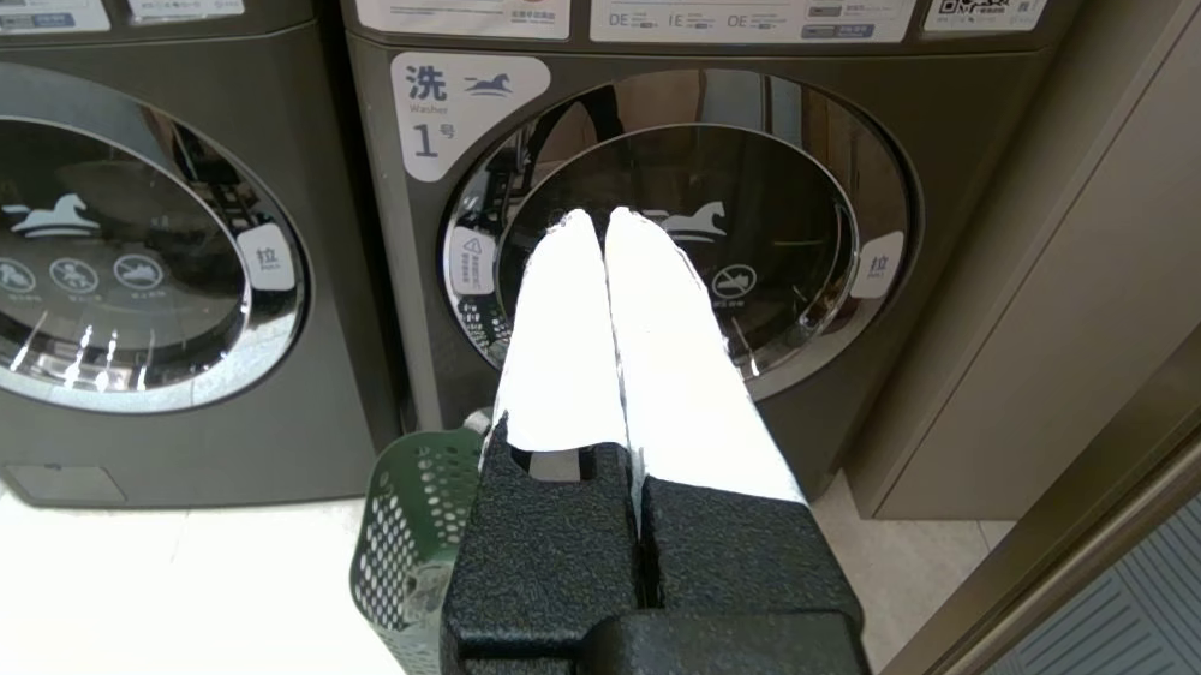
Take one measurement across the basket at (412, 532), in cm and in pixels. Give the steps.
Real span ≈ 29.0 cm
Edge pixels: (388, 649), (434, 433)
Span in pixels = √((434 - 388)² + (649 - 433)²) = 221 px
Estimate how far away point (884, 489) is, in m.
1.28
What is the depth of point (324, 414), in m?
1.18
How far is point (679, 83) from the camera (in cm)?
75.4
